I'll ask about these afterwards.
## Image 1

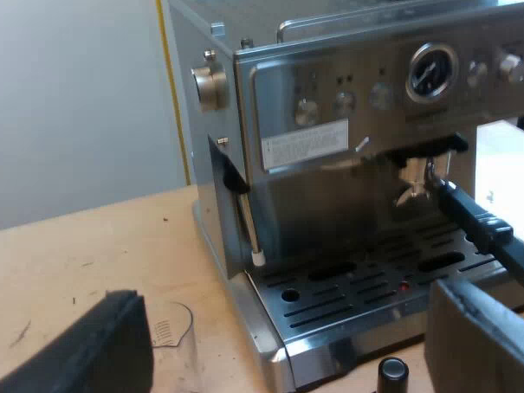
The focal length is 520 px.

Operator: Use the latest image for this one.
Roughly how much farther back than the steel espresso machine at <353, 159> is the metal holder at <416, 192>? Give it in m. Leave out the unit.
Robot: 0.118
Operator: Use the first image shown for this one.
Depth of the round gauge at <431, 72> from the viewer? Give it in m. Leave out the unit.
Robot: 0.393
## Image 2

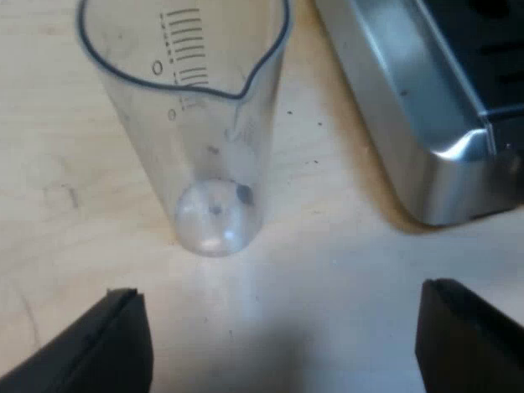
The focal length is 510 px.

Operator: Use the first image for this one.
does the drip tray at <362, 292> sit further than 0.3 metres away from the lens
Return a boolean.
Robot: True
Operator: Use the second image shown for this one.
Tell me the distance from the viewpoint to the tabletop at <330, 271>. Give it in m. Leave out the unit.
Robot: 0.218
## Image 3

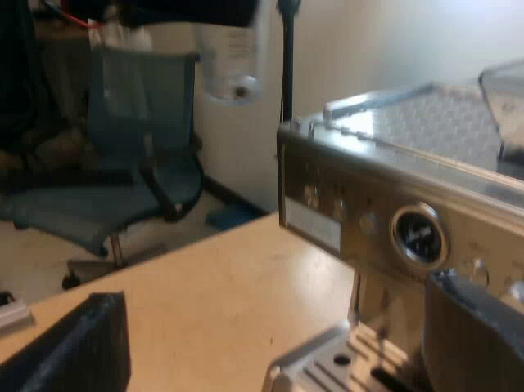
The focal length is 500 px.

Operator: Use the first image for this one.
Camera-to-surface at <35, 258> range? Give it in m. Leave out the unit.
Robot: 0.708
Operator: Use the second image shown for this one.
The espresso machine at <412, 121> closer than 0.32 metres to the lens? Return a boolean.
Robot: True
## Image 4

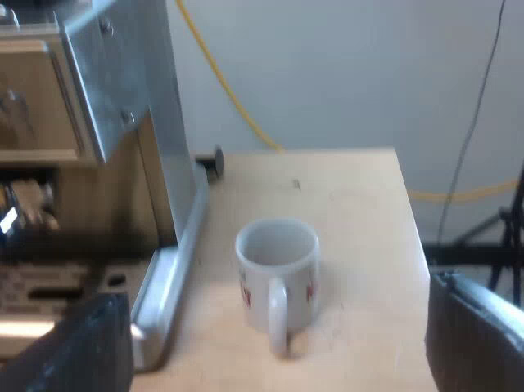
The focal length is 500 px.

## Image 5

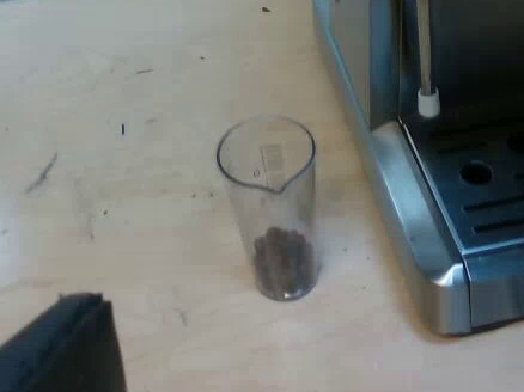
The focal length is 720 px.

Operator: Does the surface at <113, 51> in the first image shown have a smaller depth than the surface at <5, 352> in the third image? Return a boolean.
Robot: False
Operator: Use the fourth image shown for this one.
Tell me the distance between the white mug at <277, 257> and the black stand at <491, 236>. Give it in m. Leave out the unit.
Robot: 1.141
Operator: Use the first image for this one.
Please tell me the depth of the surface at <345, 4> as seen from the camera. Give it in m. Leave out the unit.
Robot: 0.443
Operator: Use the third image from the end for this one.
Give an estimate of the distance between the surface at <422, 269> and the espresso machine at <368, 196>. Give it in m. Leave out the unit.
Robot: 0.061
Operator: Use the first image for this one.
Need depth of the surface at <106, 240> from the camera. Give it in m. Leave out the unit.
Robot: 0.730
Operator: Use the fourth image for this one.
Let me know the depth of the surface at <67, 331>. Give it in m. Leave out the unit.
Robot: 0.085
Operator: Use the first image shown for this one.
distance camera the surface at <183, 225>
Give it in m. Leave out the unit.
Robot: 0.742
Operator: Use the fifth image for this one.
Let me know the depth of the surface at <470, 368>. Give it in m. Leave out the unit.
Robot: 0.402
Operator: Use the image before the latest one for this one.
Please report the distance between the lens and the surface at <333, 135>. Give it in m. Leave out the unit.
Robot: 1.318
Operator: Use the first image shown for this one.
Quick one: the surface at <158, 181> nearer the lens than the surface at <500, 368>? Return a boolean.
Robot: False
